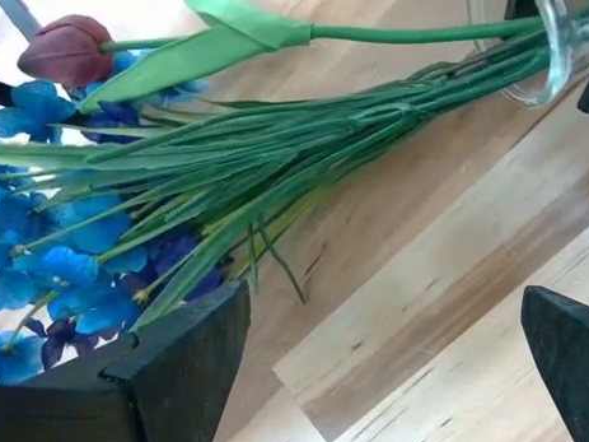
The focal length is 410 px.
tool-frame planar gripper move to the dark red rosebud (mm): 143 to the left, 66 up
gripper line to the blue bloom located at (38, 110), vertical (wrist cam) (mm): 45 up
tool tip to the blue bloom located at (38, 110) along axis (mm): 84
